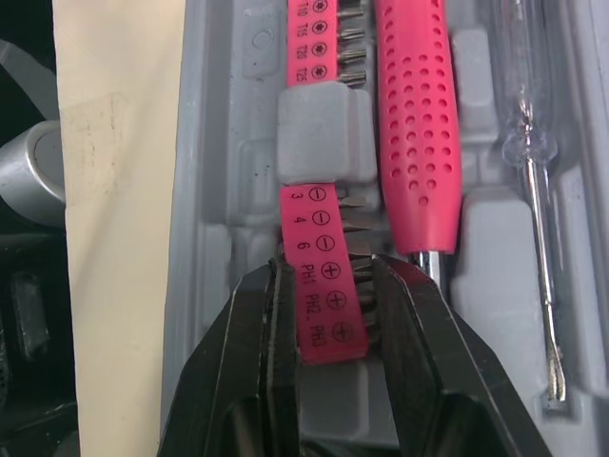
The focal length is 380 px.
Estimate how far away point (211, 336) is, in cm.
6.7
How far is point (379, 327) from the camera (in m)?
0.092
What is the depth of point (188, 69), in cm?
12.6
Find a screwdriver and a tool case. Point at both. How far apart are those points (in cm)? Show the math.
Screwdriver: at (417, 104), depth ≈ 10.0 cm
Tool case: at (225, 218), depth ≈ 12.0 cm
Difference in the image plane ≈ 6.3 cm
Depth difference = 12.0 − 10.0 = 2.0 cm
Total distance = √(difference in the image plane² + depth difference²) = √(6.3² + 2.0²) = 6.6 cm
